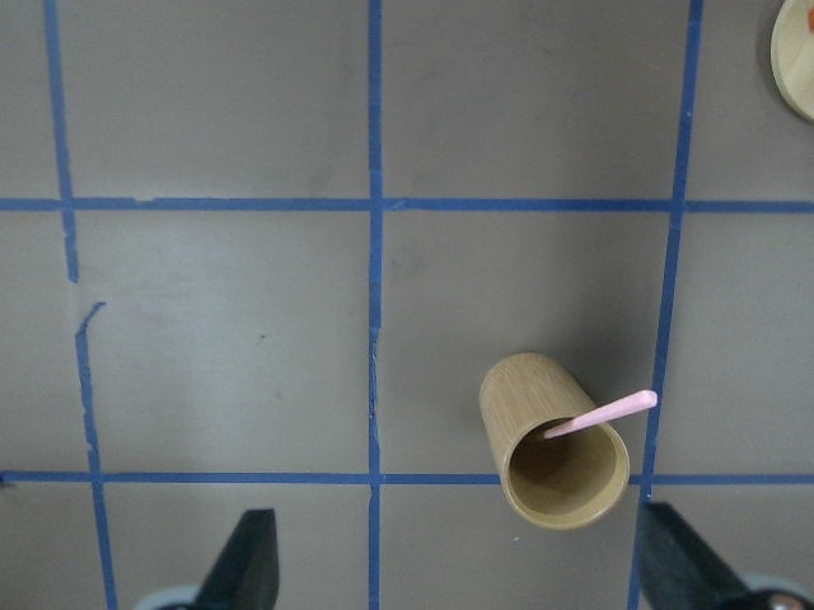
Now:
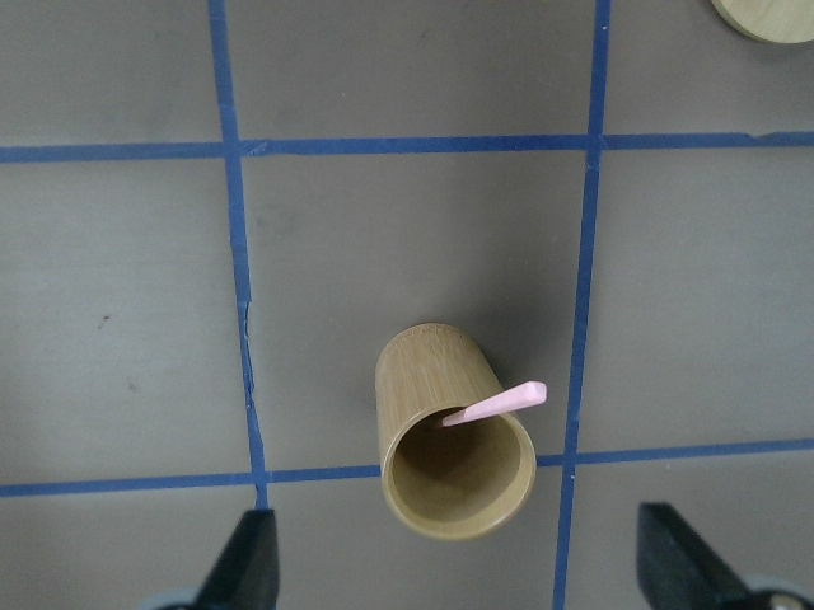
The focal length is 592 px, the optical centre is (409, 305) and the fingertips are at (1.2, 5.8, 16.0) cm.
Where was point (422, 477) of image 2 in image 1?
[527, 480]
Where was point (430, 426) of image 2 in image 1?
[533, 438]
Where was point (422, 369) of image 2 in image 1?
[531, 387]
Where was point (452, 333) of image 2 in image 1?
[550, 362]
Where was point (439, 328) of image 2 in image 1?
[538, 357]
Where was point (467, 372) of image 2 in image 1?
[570, 392]
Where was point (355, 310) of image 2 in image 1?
[466, 339]
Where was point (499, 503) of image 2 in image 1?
[596, 502]
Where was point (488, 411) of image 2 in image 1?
[599, 418]
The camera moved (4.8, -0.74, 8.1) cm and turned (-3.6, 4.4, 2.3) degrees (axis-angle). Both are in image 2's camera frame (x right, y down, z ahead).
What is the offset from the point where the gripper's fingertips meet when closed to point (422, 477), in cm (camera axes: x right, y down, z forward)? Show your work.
Match in image 1: (527, 480)
Lens distortion: small
With the camera's turn undone = (527, 480) rotated by (3.6, -4.4, -2.3) degrees = (485, 435)
Shift in x = 485 − 422 = 63 px
Pixels from centre = 485 − 409 = 76 px
Depth = (focal length × move right − pixels from centre × move ahead) / shift = (592 × 4.8 − 76 × 8.1) / 63 = (2841.6 − 615.6) / 63 = 2226 / 63 = 35.3 cm
Right of the camera = (x − centre x) × depth / focal length = (422 − 409) × 35.3 / 592 = 0.8 cm
Down from the camera = (y − centre y) × depth / focal length = (477 − 305) × 35.3 / 592 = 10.3 cm
From the fingertips = (right, down, depth) − fingertips = (0.8, 10.3, 35.3) − (1.2, 5.8, 16.0) = (-0.4, 4.5, 19.3) cm
Between the fingers? no
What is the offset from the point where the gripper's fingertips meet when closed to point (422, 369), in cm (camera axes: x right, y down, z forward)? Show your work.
Match in image 1: (531, 387)
Lens distortion: small
With the camera's turn undone = (531, 387) rotated by (3.6, -4.4, -2.3) degrees = (486, 345)
Shift in x = 486 − 422 = 64 px
Pixels from centre = 486 − 409 = 77 px
Depth = (focal length × move right − pixels from centre × move ahead) / shift = (592 × 4.8 − 77 × 8.1) / 64 = (2841.6 − 623.7) / 64 = 2217.9 / 64 = 34.7 cm
Right of the camera = (x − centre x) × depth / focal length = (422 − 409) × 34.7 / 592 = 0.8 cm
Down from the camera = (y − centre y) × depth / focal length = (369 − 305) × 34.7 / 592 = 3.8 cm
From the fingertips = (right, down, depth) − fingertips = (0.8, 3.8, 34.7) − (1.2, 5.8, 16.0) = (-0.4, -2.0, 18.7) cm
Between the fingers? no
